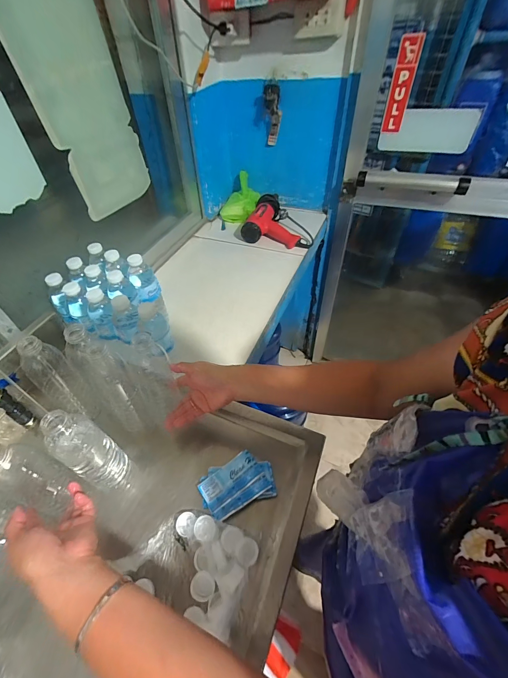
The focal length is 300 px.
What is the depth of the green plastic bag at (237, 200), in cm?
112.6
